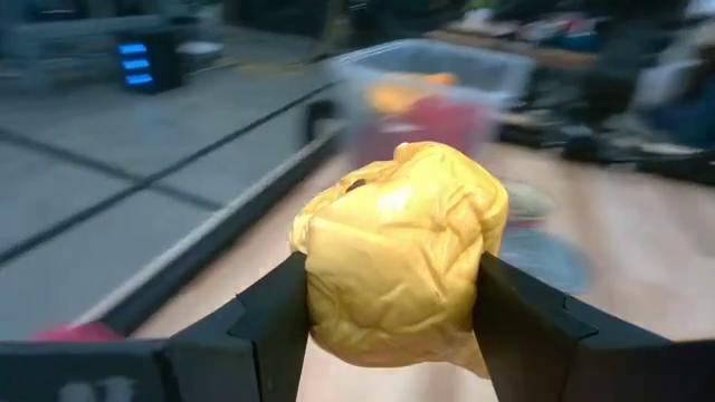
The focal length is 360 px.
### What is the Euclidean distance between pixel (237, 241) and pixel (220, 181) (inches)?
72.4

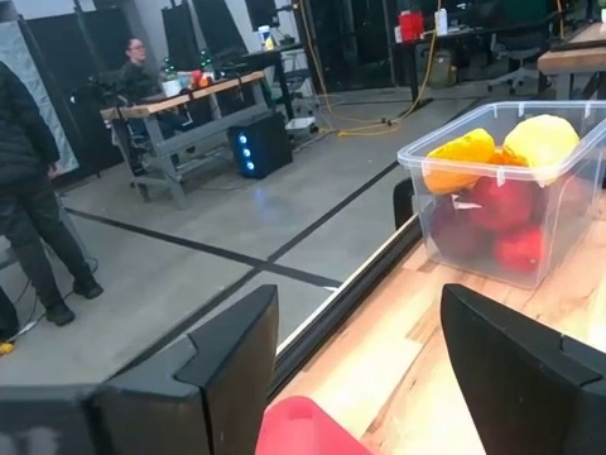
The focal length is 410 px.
### What is the Euclidean distance between pixel (403, 398) and pixel (27, 290) (inches)?
116.9

